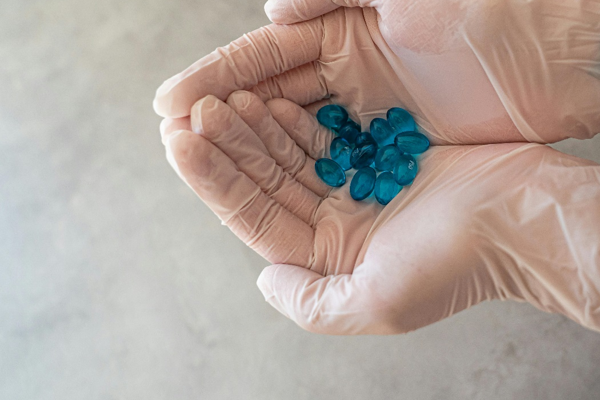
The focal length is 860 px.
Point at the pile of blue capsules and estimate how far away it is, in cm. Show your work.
Location: (371, 153)
Endpoints: (330, 150), (424, 151)
Size in the image = sqrt((424 - 330)^2 + (151 - 150)^2) = 94 px
Actual size: about 4.2 cm
Depth = focal length * actual size / size in the image = 860 * 4.2 / 94 = 38.4 cm
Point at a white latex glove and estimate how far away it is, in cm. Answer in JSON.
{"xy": [448, 231], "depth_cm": 34.4}
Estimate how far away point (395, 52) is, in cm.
38.2
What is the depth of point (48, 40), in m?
0.513
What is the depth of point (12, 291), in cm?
46.8
